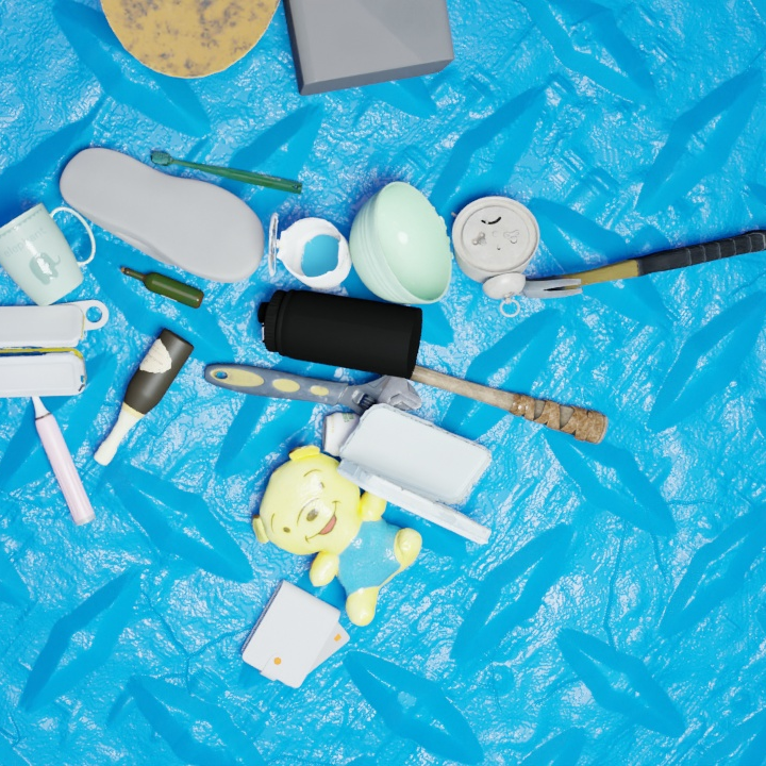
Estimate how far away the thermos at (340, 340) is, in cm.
117.7
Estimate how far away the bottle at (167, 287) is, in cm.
120.3
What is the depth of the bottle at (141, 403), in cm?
120.5
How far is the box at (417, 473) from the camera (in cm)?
118.9
